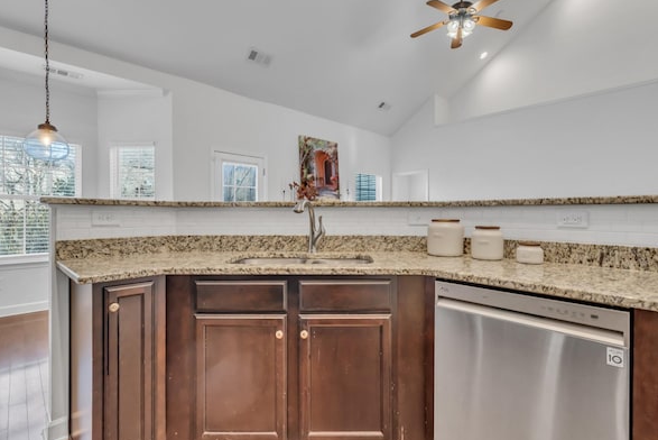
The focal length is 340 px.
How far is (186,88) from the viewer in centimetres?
427

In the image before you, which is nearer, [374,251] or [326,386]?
[326,386]

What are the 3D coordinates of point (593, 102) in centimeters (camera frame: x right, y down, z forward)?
(369, -163, 462)

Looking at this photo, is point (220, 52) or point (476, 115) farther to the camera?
point (476, 115)

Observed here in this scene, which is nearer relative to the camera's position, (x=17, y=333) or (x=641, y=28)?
(x=17, y=333)

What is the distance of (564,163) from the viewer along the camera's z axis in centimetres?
489

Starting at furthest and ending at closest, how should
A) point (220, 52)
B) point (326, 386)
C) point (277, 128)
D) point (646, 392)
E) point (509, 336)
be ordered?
point (277, 128) > point (220, 52) > point (326, 386) > point (509, 336) > point (646, 392)

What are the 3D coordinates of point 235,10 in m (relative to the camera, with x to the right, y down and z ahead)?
(-0.96, -2.18, 3.57)

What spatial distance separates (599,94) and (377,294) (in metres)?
5.13

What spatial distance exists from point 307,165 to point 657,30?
5.12 metres

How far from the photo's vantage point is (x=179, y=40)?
3742 millimetres

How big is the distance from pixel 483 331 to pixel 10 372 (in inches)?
126

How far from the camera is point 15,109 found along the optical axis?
4.03 metres

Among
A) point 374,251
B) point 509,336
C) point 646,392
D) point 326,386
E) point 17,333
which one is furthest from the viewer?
point 17,333

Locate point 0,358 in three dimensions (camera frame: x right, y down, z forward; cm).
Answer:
(-258, 109, 276)

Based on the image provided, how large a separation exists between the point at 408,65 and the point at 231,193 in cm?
333

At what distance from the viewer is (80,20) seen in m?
3.24

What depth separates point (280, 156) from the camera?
17.3 ft

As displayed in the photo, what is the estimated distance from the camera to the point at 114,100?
4.50 meters

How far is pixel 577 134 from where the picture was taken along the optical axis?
4.76 m

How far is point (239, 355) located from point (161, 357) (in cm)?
32

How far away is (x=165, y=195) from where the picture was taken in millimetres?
4203

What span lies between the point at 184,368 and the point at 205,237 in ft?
2.58
